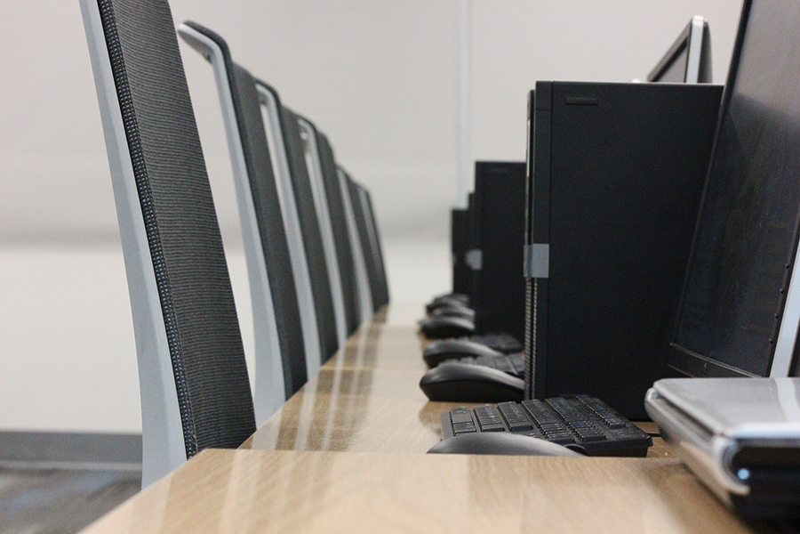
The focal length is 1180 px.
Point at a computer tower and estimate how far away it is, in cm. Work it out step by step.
Pixel: (611, 231)
Edge pixels: (587, 392), (632, 84)
Size in the image = sqrt((632 - 587)**2 + (392 - 84)**2) = 311 px
True size ~ 30.2 cm
Depth = focal length * true size / size in the image = 1180 * 30.2 / 311 = 114.6 cm
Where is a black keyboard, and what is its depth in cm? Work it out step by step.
Pixel: (554, 424)
Edge pixels: (444, 413), (652, 438)
Size in the image = sqrt((652 - 444)**2 + (438 - 413)**2) = 209 px
True size ~ 17.8 cm
Depth = focal length * true size / size in the image = 1180 * 17.8 / 209 = 100.5 cm
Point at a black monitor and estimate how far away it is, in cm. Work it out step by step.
Pixel: (687, 57)
Edge pixels: (668, 81), (708, 22)
Size in the image = sqrt((708 - 668)**2 + (81 - 22)**2) = 71 px
True size ~ 7.6 cm
Depth = focal length * true size / size in the image = 1180 * 7.6 / 71 = 126.3 cm
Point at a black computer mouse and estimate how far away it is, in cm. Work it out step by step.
Pixel: (499, 446)
Edge pixels: (433, 446), (582, 455)
Size in the image = sqrt((582 - 433)**2 + (455 - 446)**2) = 149 px
True size ~ 11.2 cm
Depth = focal length * true size / size in the image = 1180 * 11.2 / 149 = 88.7 cm
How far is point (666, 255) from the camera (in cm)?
115.3
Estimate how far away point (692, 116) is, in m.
1.146
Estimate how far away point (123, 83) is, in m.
0.963
